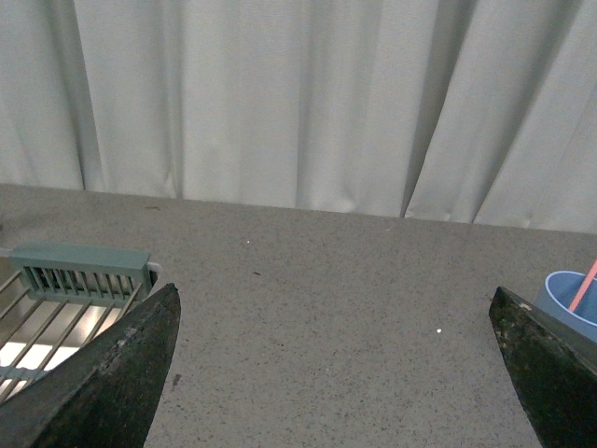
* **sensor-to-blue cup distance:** 399 millimeters
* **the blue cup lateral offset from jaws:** right by 278 millimeters
